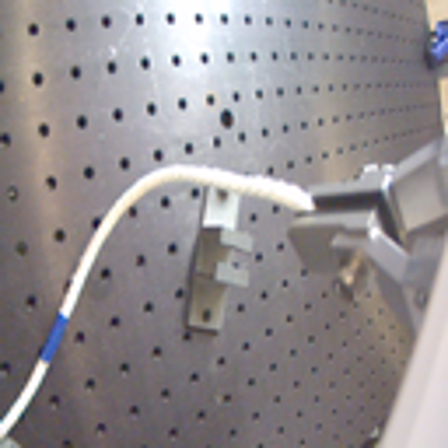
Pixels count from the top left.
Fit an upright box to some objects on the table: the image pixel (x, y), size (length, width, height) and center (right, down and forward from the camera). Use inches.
- metal bracket: [215, 271]; [3.0, 1.2, 1.1]; [-0.1, 0.8, 10.2] in

